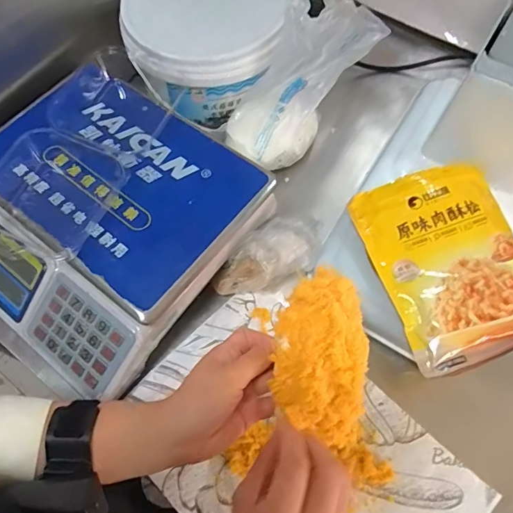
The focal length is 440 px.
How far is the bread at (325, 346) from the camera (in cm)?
36.2
